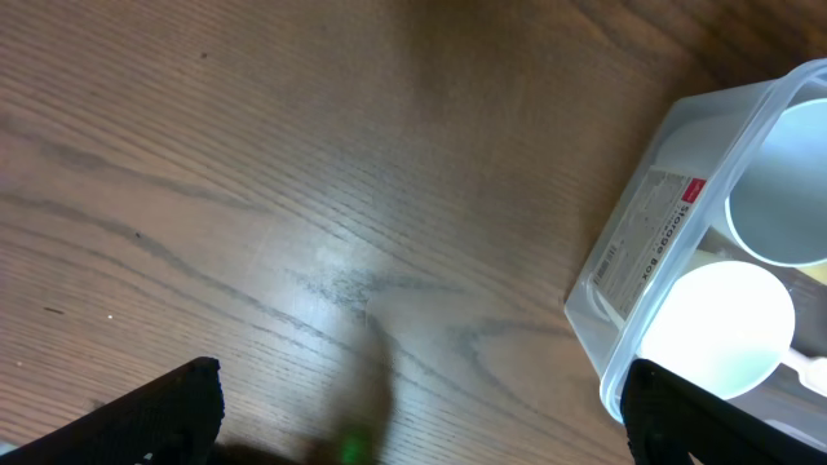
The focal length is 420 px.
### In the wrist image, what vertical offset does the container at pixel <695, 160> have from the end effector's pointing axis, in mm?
13 millimeters up

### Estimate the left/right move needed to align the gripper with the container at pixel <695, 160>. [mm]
139 millimeters right

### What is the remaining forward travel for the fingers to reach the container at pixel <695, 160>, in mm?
132 millimeters

